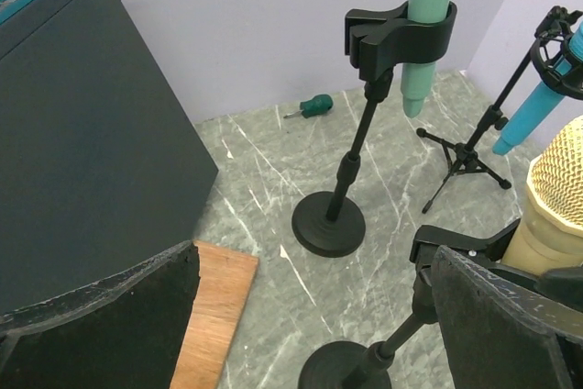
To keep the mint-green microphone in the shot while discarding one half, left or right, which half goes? Left
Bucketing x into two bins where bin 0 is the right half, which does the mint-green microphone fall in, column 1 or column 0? Column 0
